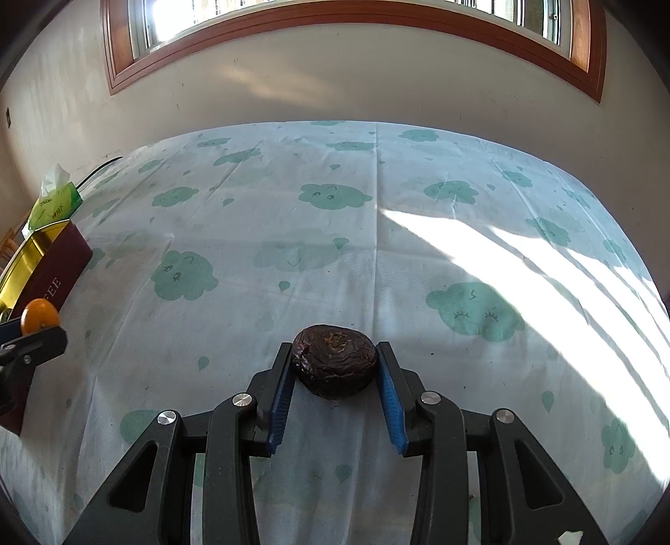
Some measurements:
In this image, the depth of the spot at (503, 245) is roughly 179 mm.
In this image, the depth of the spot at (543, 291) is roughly 149 mm.
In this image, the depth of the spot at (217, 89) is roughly 505 mm.
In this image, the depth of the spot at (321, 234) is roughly 188 mm.
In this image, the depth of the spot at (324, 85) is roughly 484 mm.
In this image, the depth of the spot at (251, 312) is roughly 146 mm.
